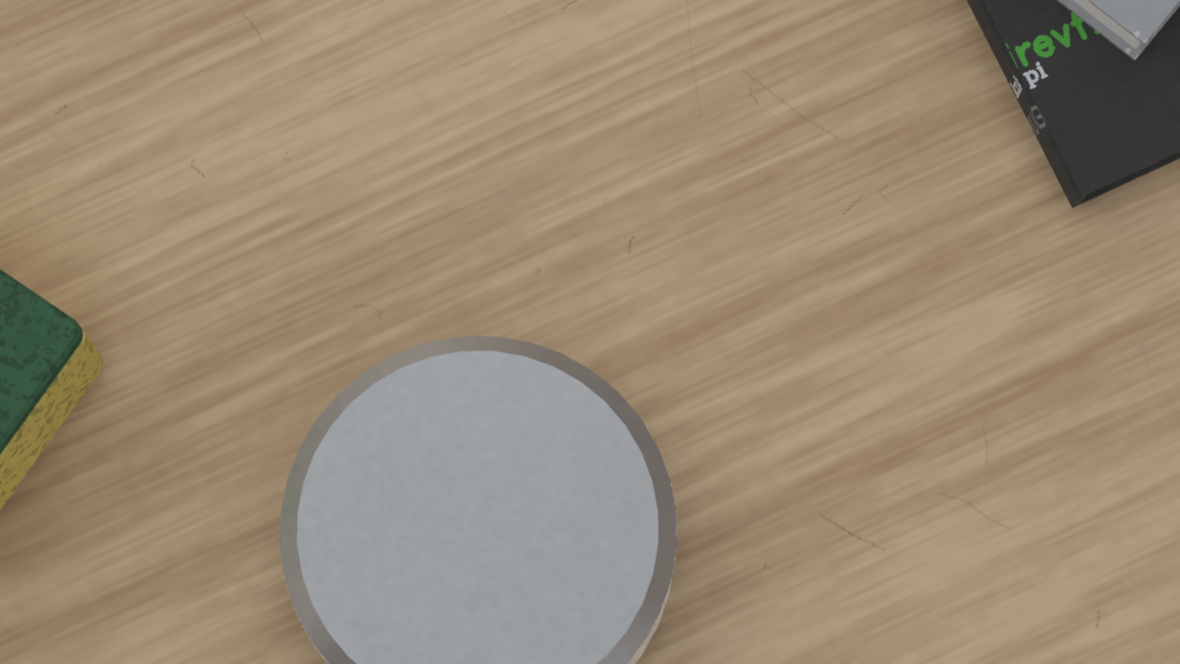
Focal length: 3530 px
What's the range from the camera to the surface at column 914, row 118 in metres? Round it. Format: JSON
Answer:
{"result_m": 0.80}
Q: distance between the surface at column 107, row 463 and the can @ column 479, row 513 in metres? Round it. Format: JSON
Answer:
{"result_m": 0.09}
Is the can @ column 479, row 513 more than 2 metres from where the picture was taken? Format: JSON
Answer:
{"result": false}
If I'm looking through this camera, how far away is the surface at column 860, row 525 in metres? Round it. Format: JSON
Answer:
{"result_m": 0.79}
